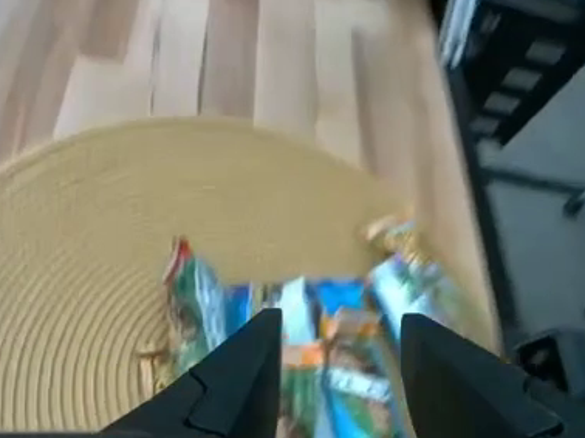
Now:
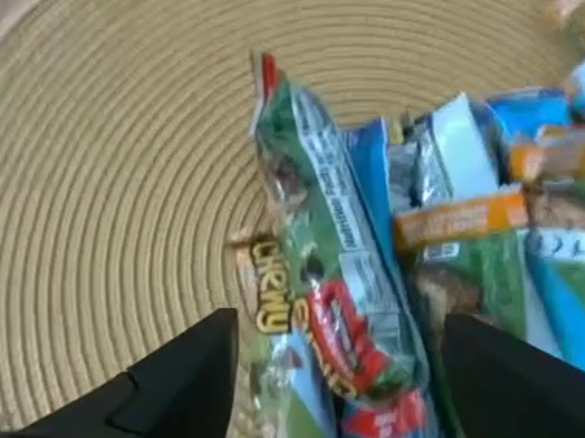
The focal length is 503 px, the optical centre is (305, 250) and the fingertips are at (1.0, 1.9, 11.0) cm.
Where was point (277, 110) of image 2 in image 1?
[184, 275]
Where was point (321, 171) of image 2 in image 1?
[206, 316]
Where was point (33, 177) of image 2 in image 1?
out of view
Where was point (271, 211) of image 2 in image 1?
[171, 337]
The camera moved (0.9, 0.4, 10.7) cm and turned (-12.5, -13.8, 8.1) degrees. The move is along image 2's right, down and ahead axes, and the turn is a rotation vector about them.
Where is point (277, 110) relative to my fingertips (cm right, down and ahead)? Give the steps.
Match in image 1: (184, 275)
Lens distortion: small
With the camera's turn undone = (184, 275) rotated by (12.5, 13.8, -8.1) degrees = (304, 173)
Parallax in y = 173 − 110 = 63 px
Pixels from centre = 173 − 250 = -77 px
Depth = (focal length × move down − pixels from centre × move ahead) ÷ parallax = (503 × 0.4 − (-77) × 10.7) ÷ 63 = (201.2 − (-823.9)) ÷ 63 = 1025.1 ÷ 63 = 16.3 cm
Right of the camera = (x − centre x) × depth ÷ focal length = (277 − 305) × 16.3 ÷ 503 = -0.9 cm
Down from the camera = (y − centre y) × depth ÷ focal length = (110 − 250) × 16.3 ÷ 503 = -4.5 cm
From the fingertips = (right, down, depth) − fingertips = (-0.9, -4.5, 16.3) − (1.0, 1.9, 11.0) = (-1.9, -6.4, 5.3) cm
Between the fingers? no
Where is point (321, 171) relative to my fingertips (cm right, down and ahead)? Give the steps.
Match in image 1: (206, 316)
Lens distortion: small
With the camera's turn undone = (206, 316) rotated by (12.5, 13.8, -8.1) degrees = (331, 210)
Parallax in y = 210 − 171 = 39 px
Pixels from centre = 210 − 250 = -40 px
Depth = (focal length × move down − pixels from centre × move ahead) ÷ parallax = (503 × 0.4 − (-40) × 10.7) ÷ 39 = (201.2 − (-428)) ÷ 39 = 629.2 ÷ 39 = 16.1 cm
Right of the camera = (x − centre x) × depth ÷ focal length = (321 − 305) × 16.1 ÷ 503 = 0.5 cm
Down from the camera = (y − centre y) × depth ÷ focal length = (171 − 250) × 16.1 ÷ 503 = -2.5 cm
From the fingertips = (right, down, depth) − fingertips = (0.5, -2.5, 16.1) − (1.0, 1.9, 11.0) = (-0.5, -4.4, 5.1) cm
Between the fingers? no
